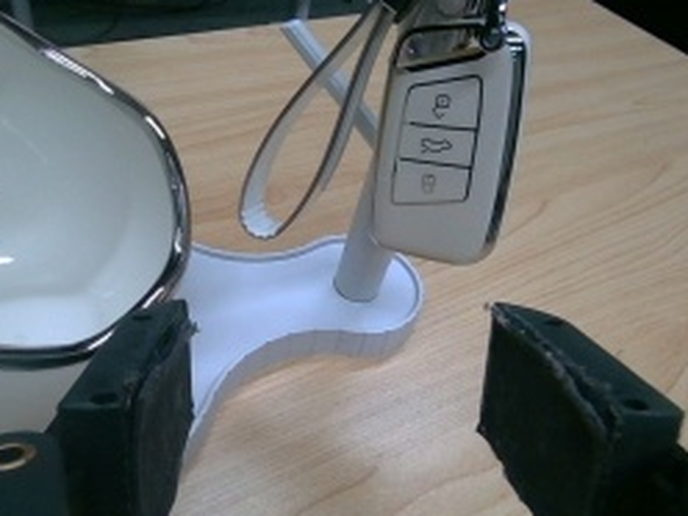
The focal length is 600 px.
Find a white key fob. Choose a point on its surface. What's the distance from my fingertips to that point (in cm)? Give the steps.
Where the fingertips would meet: at (335, 348), depth ≈ 11.2 cm
White key fob: at (453, 101), depth ≈ 16.1 cm
Ahead = object depth − fingertip depth = 16.1 − 11.2 = 4.9 cm
Right of the fingertips ≈ 3.7 cm
Down from the fingertips ≈ -6.4 cm
Distance = √(ahead² + right² + down²) = √(4.9² + 3.7² + (-6.4)²) = 8.9 cm
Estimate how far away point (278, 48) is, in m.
0.417
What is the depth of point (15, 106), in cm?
20.2
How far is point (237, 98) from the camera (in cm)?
37.0
